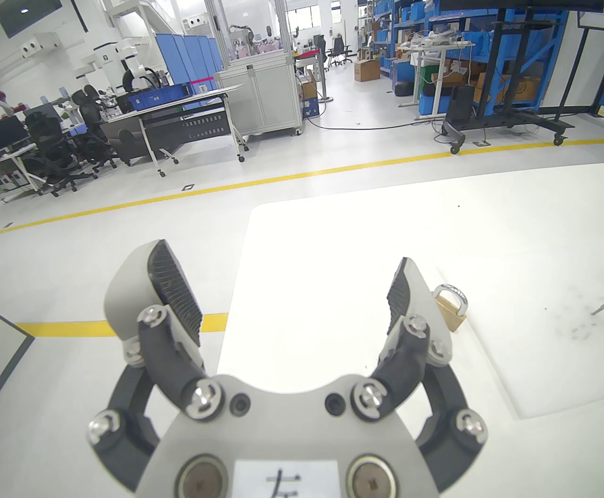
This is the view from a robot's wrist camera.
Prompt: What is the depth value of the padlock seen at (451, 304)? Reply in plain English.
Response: The distance between the lens and the padlock seen at (451, 304) is 0.26 metres.

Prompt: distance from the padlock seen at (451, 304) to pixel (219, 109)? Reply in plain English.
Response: The Euclidean distance from the padlock seen at (451, 304) to pixel (219, 109) measures 3.15 metres.

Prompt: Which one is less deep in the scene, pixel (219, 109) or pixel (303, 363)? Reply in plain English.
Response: Pixel (219, 109) and pixel (303, 363) differ in depth, and the closer of them is pixel (303, 363).

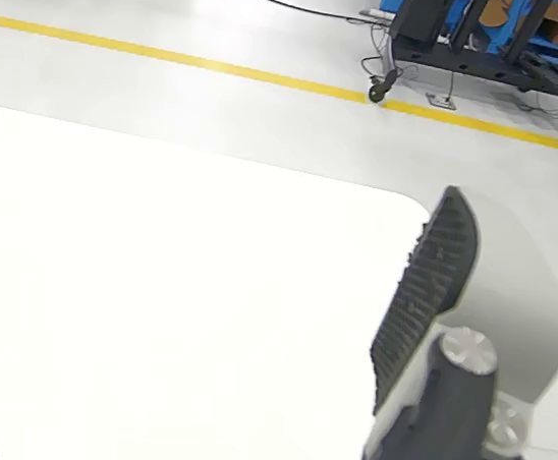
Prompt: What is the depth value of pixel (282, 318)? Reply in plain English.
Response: The distance between the lens and pixel (282, 318) is 0.39 metres.

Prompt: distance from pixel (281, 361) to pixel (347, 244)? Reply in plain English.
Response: The Euclidean distance from pixel (281, 361) to pixel (347, 244) measures 0.14 metres.

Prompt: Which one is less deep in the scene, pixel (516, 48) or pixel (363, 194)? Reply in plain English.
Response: Pixel (516, 48) and pixel (363, 194) differ in depth, and the closer of them is pixel (363, 194).

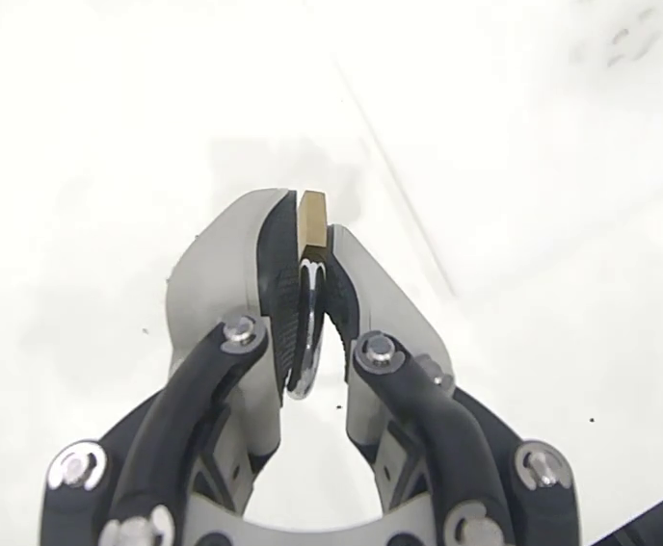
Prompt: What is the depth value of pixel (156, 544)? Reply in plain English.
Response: The distance between the lens and pixel (156, 544) is 0.06 metres.

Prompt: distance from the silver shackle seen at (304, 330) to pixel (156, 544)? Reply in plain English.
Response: The Euclidean distance from the silver shackle seen at (304, 330) to pixel (156, 544) measures 0.06 metres.

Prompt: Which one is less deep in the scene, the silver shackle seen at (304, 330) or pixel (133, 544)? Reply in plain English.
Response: The silver shackle seen at (304, 330) and pixel (133, 544) differ in depth, and the closer of them is pixel (133, 544).

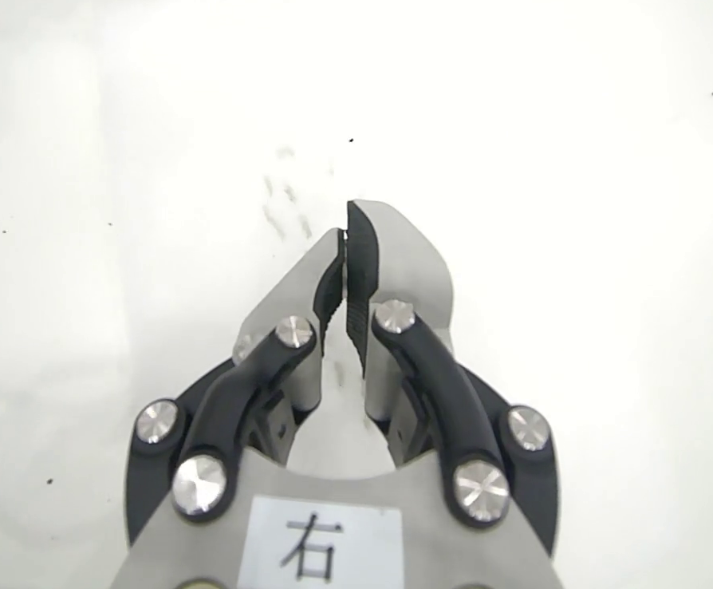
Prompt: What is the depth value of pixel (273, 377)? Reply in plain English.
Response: The distance between the lens and pixel (273, 377) is 0.08 metres.

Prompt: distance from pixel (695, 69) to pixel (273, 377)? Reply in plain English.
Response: The Euclidean distance from pixel (695, 69) to pixel (273, 377) measures 0.27 metres.

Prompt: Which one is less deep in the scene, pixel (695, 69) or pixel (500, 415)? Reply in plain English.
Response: Pixel (695, 69) and pixel (500, 415) differ in depth, and the closer of them is pixel (500, 415).

